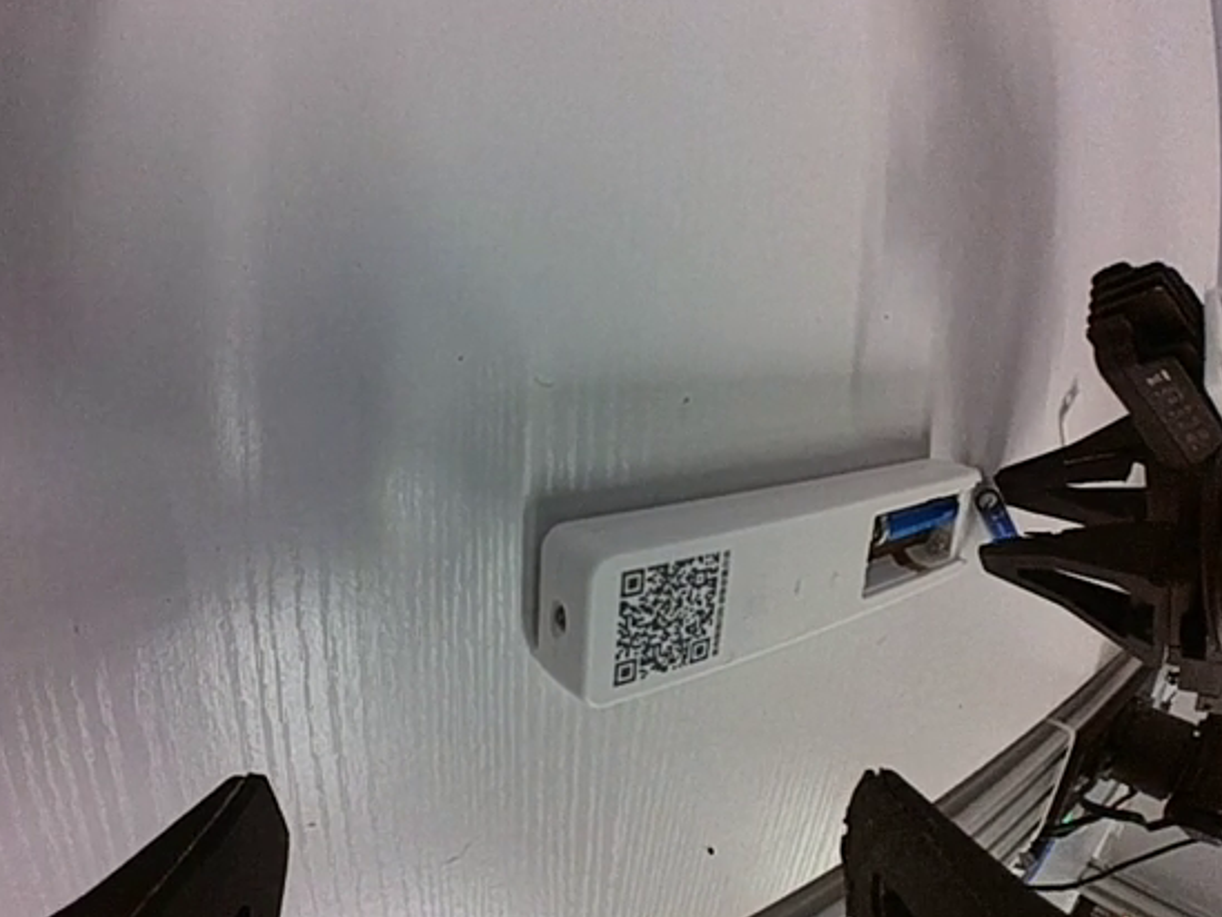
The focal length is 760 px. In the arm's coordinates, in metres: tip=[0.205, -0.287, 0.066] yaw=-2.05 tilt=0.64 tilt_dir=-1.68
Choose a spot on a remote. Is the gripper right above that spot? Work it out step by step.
Remote: at (762, 570)
Going straight down, the gripper lands at: (385, 651)
Error right in the picture ≈ 0.078 m
Error up in the picture ≈ 0.007 m
Picture right, in the arm's axes = (cos(yaw), sin(yaw)) = (cos(-2.05), sin(-2.05)) = (-0.461, -0.887)
Picture up, in the arm's axes = (-sin(yaw), cos(yaw)) = (0.887, -0.461)
Move = error right * picture right + error up * picture up = 0.078 * (-0.461, -0.887) + 0.007 * (0.887, -0.461) = (-0.030, -0.072) m
New position = tip + move = (0.205, -0.287) + (-0.030, -0.072) = (0.175, -0.359) m
Distance to move = sqrt((-0.030)^2 + (-0.072)^2) = 0.078 m
Lined up (within 0.02 m)? 0.078 >= 0.02, so no
